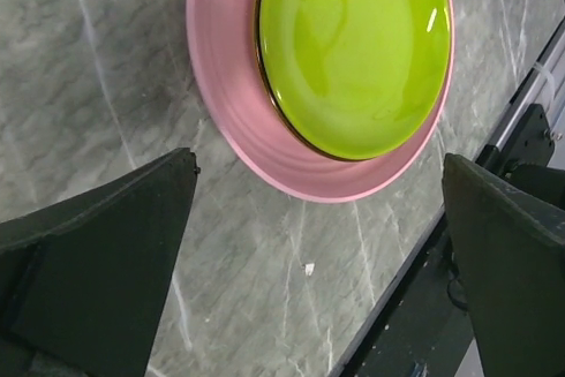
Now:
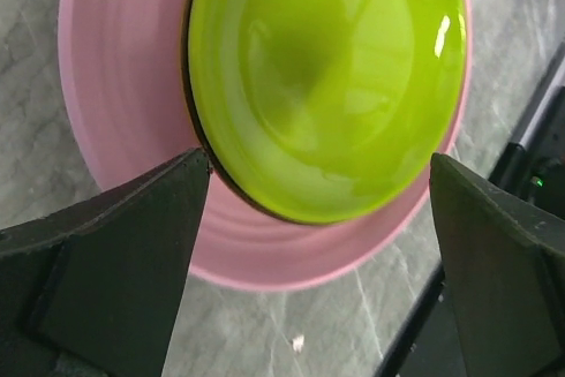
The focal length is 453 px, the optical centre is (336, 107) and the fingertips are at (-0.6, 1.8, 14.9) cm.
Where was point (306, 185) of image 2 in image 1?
[325, 123]
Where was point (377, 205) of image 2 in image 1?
[374, 158]
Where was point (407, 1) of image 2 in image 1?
out of view
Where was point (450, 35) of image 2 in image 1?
[438, 21]
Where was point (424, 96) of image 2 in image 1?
[418, 63]
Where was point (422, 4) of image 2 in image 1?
out of view
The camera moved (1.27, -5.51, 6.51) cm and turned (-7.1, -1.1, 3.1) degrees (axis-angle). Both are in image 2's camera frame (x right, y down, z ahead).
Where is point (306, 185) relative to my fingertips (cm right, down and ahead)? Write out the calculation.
Same point in image 1: (325, 123)
Lens distortion: small
Corrected for the turn = (325, 123) rotated by (7.1, 1.1, -3.1) degrees = (333, 67)
Disparity in y = 67 - 185 = -118 px
Pixels from centre = 67 - 107 = -40 px
Depth = (focal length · move down - pixels from centre · move ahead) / disparity = (453 · (-5.51) - (-40) · 6.51) / (-118) = (-2496.03 - (-260.4)) / (-118) = -2235.63 / (-118) = 18.9 cm
Right of the camera = (x - centre x) · depth / focal length = (306 - 336) · 18.9 / 453 = -1.3 cm
Down from the camera = (y - centre y) · depth / focal length = (185 - 107) · 18.9 / 453 = 3.3 cm
Offset = (right, down, depth) - fingertips = (-1.3, 3.3, 18.9) - (-0.6, 1.8, 14.9) = (-0.7, 1.5, 4.0) cm
Between the fingers? no
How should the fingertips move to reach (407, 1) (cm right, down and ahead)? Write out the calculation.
Same point in image 1: out of view, so can't triangulate
Depth by eye ≈ 22.4 cm
Right of the camera = (x - centre x) · depth / focal length = (407 - 336) · 22.4 / 453 = 3.5 cm
Down from the camera = (y - centre y) · depth / focal length = (1 - 107) · 22.4 / 453 = -5.2 cm
Offset = (right, down, depth) - fingertips = (3.5, -5.2, 22.4) - (-0.6, 1.8, 14.9) = (4.1, -7.0, 7.5) cm
Between the fingers? no
